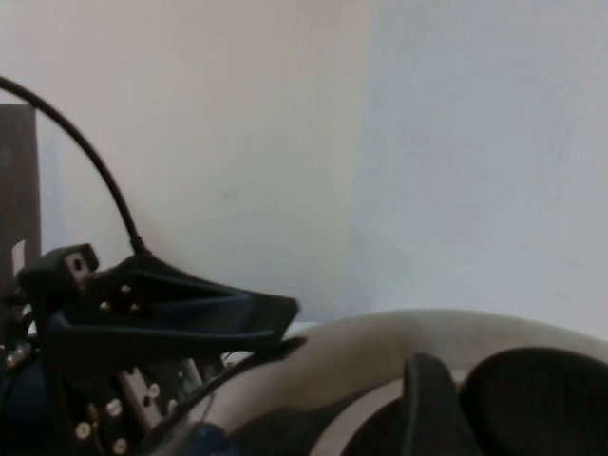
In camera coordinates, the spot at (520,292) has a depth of 0.722 m.
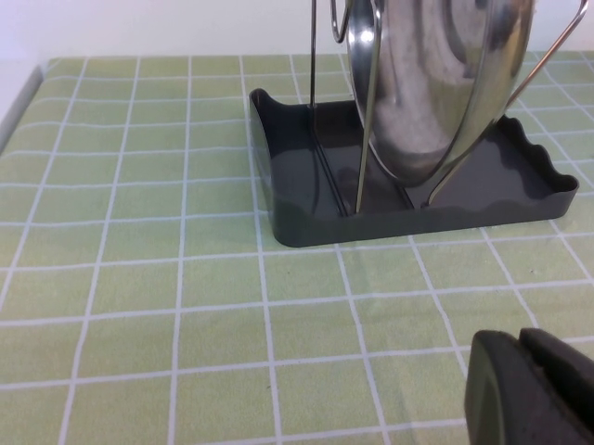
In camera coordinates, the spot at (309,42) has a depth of 0.584 m.
